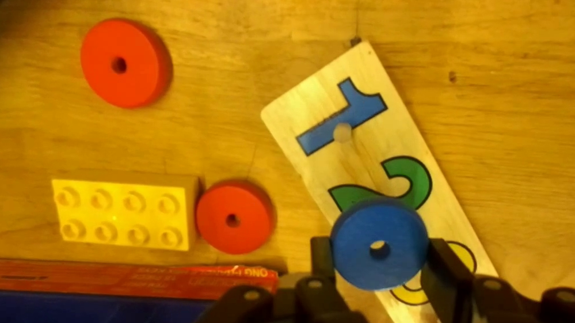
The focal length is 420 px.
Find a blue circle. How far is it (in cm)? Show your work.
Location: (379, 268)
Edges: (371, 200), (388, 289)
Size in the image = √((388 - 371)² + (289 - 200)²) = 91 px
Real size ≈ 3.4 cm
Depth = focal length × real size / size in the image = 420 × 3.4 / 91 = 15.7 cm
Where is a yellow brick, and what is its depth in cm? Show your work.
Location: (128, 213)
Edges: (56, 206), (194, 214)
Size in the image = √((194 - 56)² + (214 - 206)²) = 138 px
Real size ≈ 6.2 cm
Depth = focal length × real size / size in the image = 420 × 6.2 / 138 = 18.9 cm
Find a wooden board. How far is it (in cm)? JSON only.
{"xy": [381, 163], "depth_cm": 18.4}
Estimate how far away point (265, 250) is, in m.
0.21
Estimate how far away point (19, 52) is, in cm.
19.3
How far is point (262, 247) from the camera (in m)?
0.21
